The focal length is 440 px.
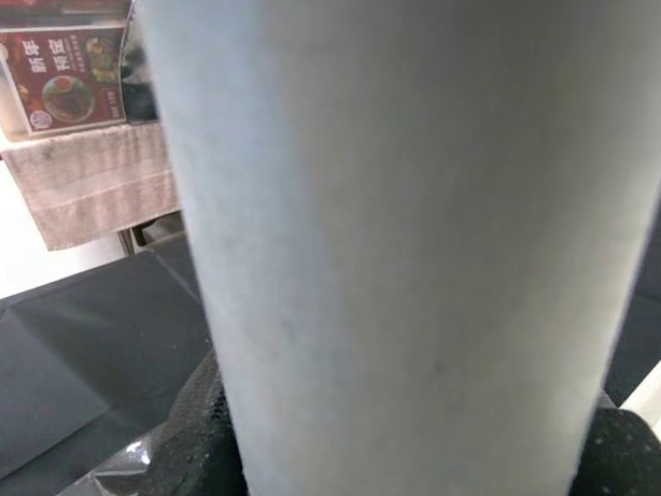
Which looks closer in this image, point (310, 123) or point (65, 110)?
point (310, 123)

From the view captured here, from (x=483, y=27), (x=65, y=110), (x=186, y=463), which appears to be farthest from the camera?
(x=65, y=110)

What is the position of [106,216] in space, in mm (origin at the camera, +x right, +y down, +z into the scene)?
(-427, -59, 828)

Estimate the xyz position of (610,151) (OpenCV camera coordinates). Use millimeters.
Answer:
(28, -10, 43)

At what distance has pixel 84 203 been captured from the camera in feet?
2.622

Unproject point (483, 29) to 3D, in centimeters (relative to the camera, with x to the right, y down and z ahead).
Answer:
(1.3, -1.9, 3.8)

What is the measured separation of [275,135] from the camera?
45 mm

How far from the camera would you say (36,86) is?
719mm

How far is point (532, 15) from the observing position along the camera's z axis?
0.037m

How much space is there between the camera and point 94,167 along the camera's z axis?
786mm

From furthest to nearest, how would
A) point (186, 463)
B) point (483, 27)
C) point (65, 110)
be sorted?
point (65, 110)
point (186, 463)
point (483, 27)

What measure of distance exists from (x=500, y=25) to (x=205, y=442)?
2.47 inches

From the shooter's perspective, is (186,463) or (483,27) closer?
(483,27)

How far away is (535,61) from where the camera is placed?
0.039 meters

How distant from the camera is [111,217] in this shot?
0.834 metres

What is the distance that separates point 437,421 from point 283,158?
0.037m

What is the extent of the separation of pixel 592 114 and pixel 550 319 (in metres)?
0.022

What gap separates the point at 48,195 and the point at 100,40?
0.286 meters

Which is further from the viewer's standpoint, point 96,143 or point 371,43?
point 96,143

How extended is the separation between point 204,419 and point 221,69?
4.9cm

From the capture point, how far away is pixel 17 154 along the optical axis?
717mm

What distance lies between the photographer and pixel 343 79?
0.041 metres
